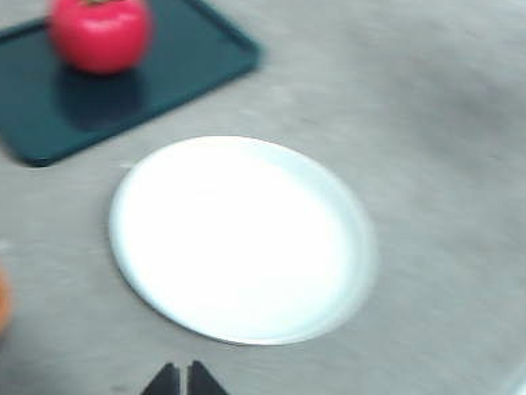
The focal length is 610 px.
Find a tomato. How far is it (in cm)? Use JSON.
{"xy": [101, 26], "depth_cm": 50.8}
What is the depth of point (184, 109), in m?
0.54
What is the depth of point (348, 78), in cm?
59.1
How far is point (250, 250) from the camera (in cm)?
45.0
